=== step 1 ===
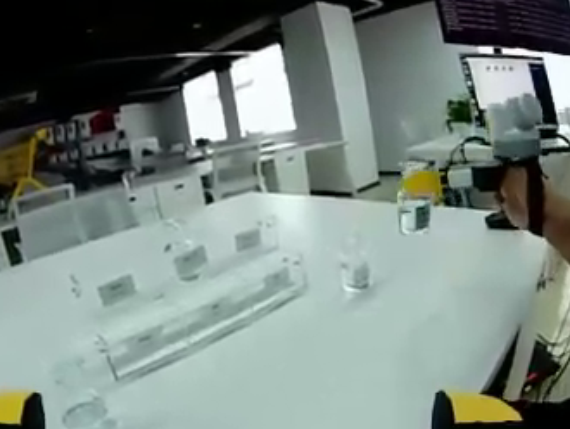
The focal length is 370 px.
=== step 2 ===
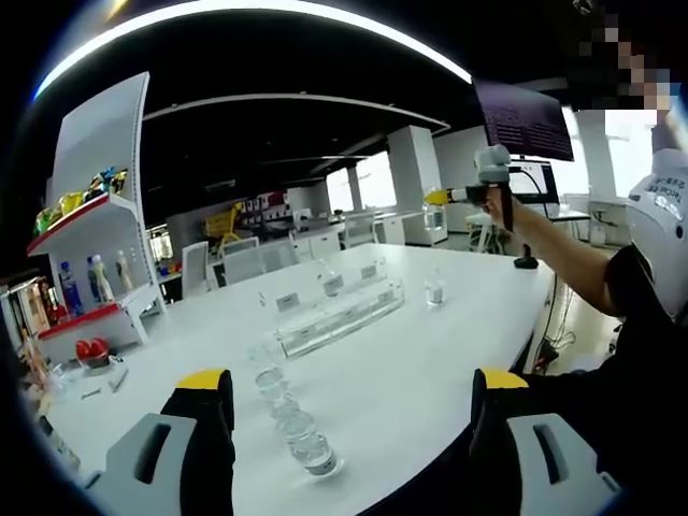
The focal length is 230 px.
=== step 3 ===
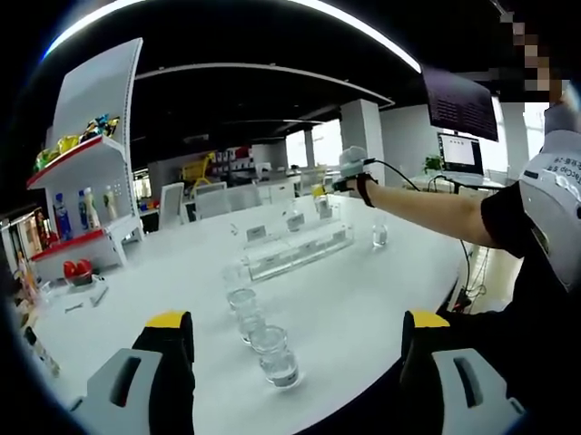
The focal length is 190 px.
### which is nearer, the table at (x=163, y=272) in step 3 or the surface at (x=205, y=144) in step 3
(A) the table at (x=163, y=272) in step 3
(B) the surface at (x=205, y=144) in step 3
(A)

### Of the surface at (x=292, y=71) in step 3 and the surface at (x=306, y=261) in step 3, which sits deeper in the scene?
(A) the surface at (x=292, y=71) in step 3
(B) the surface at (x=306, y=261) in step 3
(A)

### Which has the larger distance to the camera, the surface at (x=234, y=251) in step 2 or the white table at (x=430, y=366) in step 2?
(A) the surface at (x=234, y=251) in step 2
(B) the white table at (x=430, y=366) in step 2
(A)

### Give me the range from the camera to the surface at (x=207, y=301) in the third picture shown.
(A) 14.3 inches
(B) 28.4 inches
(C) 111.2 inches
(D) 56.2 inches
(A)

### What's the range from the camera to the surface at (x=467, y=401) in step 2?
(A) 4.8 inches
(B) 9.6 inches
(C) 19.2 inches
(B)

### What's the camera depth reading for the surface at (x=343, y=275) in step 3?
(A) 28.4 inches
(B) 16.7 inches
(B)

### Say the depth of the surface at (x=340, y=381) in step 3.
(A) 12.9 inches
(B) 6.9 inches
(B)

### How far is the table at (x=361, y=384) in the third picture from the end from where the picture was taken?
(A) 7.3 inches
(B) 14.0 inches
(B)

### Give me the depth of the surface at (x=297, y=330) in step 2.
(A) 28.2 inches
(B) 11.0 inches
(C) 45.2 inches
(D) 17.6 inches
(D)

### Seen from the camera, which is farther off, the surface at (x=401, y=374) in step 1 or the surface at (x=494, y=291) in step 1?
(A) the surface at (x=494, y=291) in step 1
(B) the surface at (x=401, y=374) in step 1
(A)

